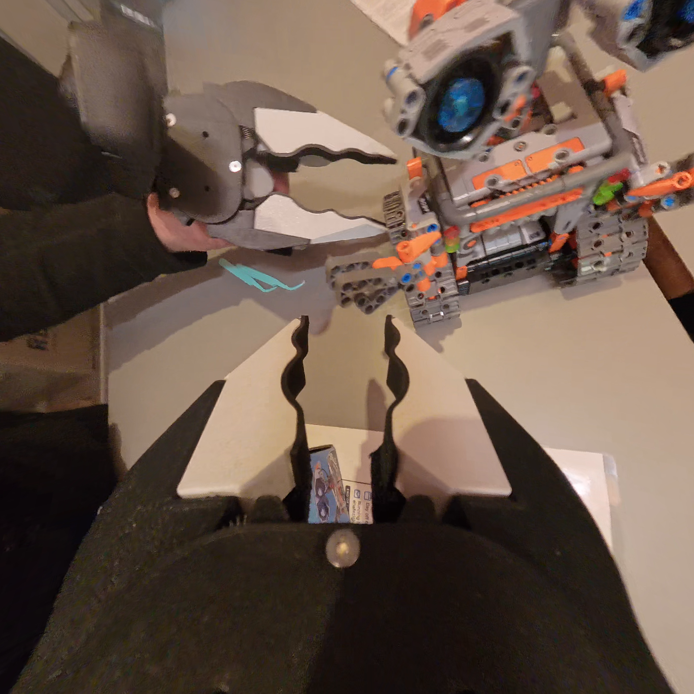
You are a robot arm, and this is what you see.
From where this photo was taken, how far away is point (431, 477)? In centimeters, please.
Depth: 6.5 centimeters.
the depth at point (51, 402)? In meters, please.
Depth: 1.944 meters.
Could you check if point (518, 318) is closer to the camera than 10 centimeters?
No
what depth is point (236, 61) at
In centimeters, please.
It's 66.4 centimeters away.
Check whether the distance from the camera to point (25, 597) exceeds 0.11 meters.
Yes
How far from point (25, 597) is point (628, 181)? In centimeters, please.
roughly 53.1 centimeters
